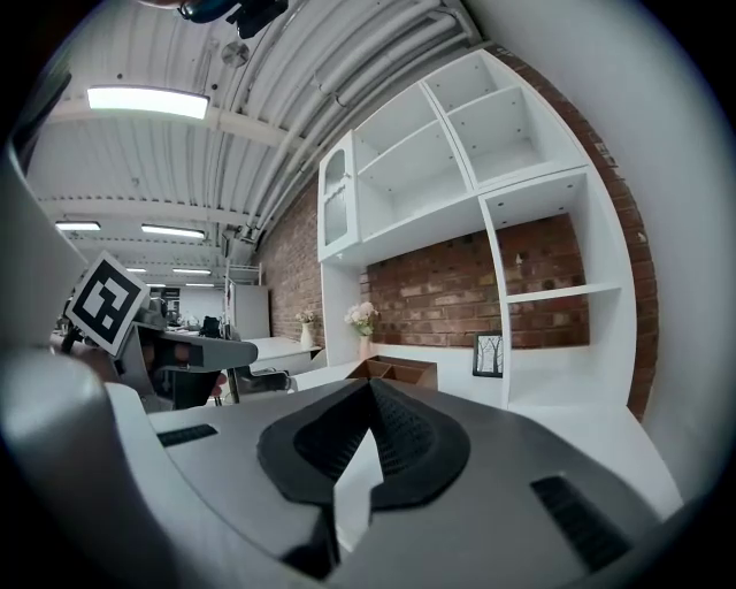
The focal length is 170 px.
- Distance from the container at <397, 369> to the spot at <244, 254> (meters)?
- approximately 4.58 meters
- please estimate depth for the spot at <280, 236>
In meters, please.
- approximately 2.36 meters
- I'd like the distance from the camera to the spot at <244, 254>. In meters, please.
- approximately 3.61 meters
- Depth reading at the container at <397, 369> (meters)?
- approximately 0.40 meters
